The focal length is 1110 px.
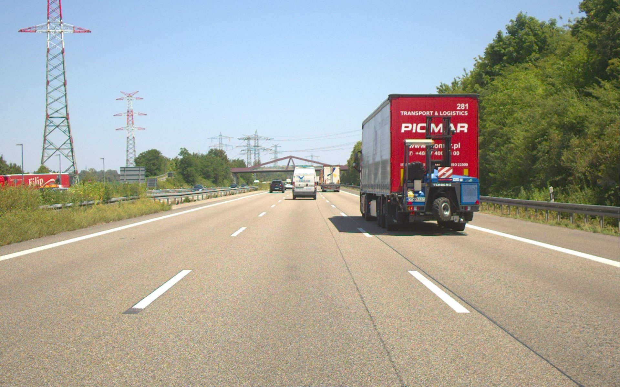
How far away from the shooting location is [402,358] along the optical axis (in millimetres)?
9483

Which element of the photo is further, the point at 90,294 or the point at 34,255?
the point at 34,255

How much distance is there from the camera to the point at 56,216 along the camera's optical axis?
31283 mm

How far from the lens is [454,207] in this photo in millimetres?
29422

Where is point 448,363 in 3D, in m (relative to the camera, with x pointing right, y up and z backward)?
(1.17, -1.44, -9.20)

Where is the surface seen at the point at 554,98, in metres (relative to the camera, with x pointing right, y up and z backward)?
(15.16, 5.57, -68.10)

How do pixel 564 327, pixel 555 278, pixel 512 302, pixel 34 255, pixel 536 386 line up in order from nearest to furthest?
pixel 536 386
pixel 564 327
pixel 512 302
pixel 555 278
pixel 34 255

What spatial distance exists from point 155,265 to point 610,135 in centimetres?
3216

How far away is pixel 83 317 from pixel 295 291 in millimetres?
3852

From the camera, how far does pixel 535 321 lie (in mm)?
12046

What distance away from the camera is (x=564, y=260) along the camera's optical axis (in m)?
20.9

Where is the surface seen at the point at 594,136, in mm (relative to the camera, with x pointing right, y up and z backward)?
(12851, 2382, -49715)

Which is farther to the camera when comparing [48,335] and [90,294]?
[90,294]

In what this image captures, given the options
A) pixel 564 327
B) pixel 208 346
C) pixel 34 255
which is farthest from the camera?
pixel 34 255

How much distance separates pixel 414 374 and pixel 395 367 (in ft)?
0.88

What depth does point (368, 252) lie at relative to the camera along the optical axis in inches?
922

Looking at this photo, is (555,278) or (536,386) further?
(555,278)

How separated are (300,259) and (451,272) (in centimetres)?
375

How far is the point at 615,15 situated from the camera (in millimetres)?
57666

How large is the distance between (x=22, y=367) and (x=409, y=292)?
23.5 feet

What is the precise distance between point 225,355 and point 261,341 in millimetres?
902

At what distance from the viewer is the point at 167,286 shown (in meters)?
15.7

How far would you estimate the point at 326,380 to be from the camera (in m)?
8.43
